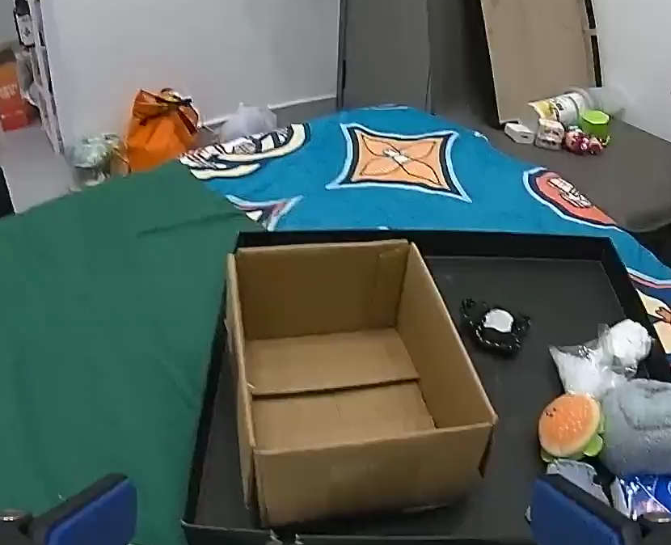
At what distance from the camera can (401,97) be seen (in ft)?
5.740

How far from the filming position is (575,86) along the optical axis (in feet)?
3.654

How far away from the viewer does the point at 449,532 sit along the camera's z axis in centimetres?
38.7

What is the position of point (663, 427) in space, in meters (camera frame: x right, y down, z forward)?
(0.241, 0.108, 0.383)

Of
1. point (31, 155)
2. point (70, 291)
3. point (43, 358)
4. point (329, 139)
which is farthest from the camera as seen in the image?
point (31, 155)

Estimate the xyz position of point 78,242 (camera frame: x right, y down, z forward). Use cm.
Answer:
(-30.3, -4.1, 66.8)

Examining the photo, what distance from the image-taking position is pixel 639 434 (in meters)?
0.392

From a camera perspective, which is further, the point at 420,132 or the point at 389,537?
the point at 420,132

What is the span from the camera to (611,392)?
1.441 feet

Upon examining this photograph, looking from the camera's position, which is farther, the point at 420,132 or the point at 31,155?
the point at 31,155

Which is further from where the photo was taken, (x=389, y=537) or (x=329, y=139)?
(x=329, y=139)

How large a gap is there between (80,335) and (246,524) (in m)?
0.272

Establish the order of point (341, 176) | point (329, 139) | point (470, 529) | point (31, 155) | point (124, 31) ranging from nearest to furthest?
point (470, 529) → point (341, 176) → point (329, 139) → point (124, 31) → point (31, 155)

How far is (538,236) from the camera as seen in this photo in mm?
617

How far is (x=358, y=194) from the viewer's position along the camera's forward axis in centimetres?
74.9

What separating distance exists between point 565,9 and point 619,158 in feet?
1.202

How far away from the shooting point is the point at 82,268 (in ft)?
2.068

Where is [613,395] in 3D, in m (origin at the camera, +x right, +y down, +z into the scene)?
(0.220, 0.093, 0.433)

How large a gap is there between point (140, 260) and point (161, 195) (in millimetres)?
138

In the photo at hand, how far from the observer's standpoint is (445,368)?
424mm

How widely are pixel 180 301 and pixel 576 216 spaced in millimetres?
482

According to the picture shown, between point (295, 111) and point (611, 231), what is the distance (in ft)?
4.665

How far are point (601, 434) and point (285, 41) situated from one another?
1672mm
